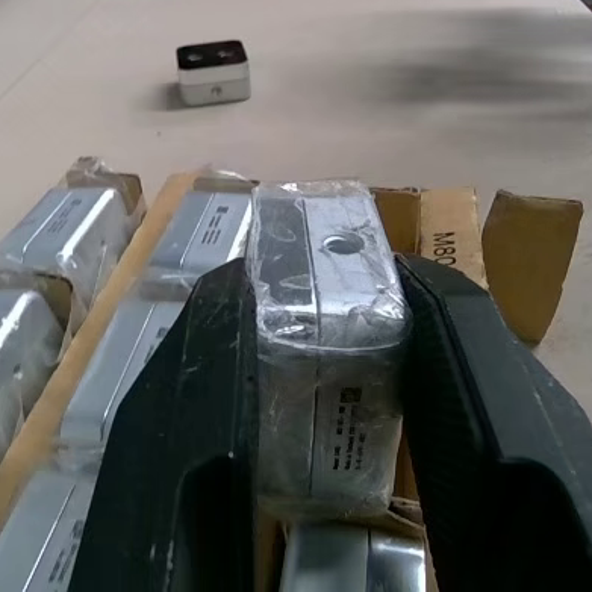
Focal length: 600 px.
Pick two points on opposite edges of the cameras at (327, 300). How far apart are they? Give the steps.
Real span ≈ 5.9 cm
Endpoints: (320, 181), (342, 514)
Span in pixels = sqrt((342 - 320)^2 + (514 - 181)^2) = 334 px
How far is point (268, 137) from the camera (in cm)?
30.6
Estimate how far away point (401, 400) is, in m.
0.084
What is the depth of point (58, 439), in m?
0.119
